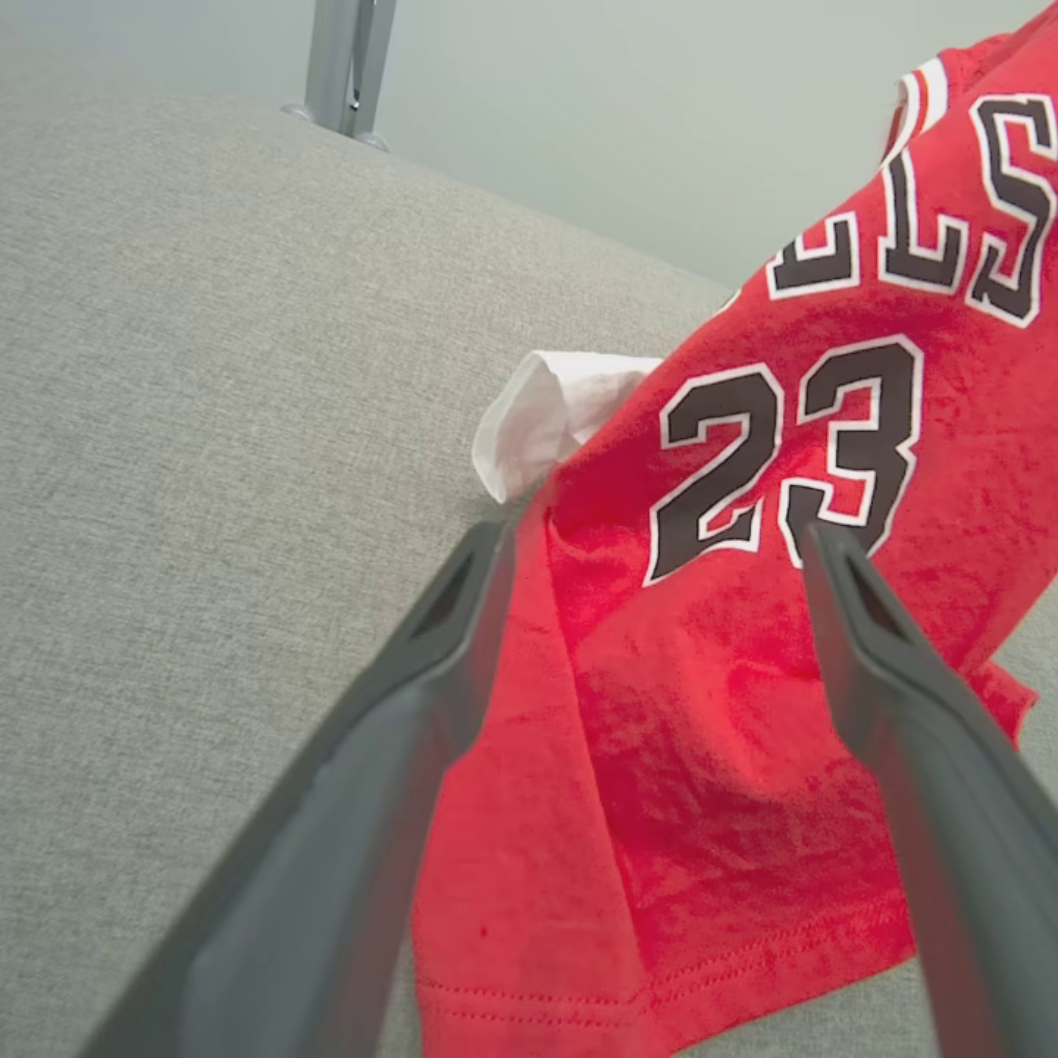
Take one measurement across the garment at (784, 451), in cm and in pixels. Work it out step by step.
True span ≈ 12.5 cm
Edge pixels: (649, 375), (1037, 594)
Apparent span = √((1037 − 649)² + (594 − 375)²) = 446 px
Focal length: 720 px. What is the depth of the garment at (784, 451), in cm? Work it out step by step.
Depth = focal length × true span ÷ apparent span = 720 × 12.5 ÷ 446 = 20.2 cm
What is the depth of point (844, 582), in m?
0.09
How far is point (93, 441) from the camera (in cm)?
21.6
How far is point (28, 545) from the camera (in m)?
0.19
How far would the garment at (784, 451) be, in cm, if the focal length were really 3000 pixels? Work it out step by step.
Depth = focal length × true span ÷ apparent span = 3000 × 12.5 ÷ 446 = 84.1 cm
